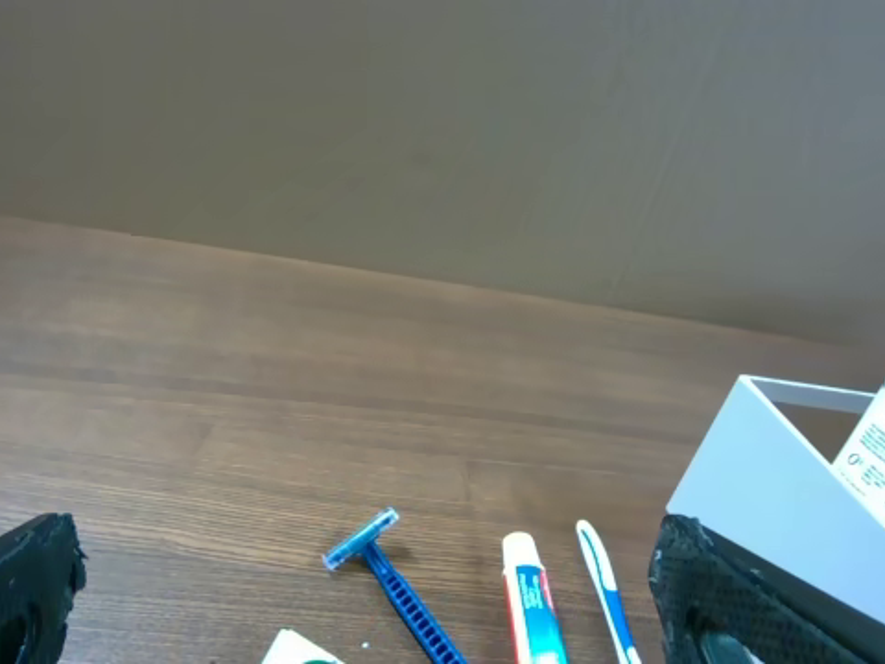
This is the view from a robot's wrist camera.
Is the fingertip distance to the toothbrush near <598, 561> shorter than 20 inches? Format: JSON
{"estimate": true}
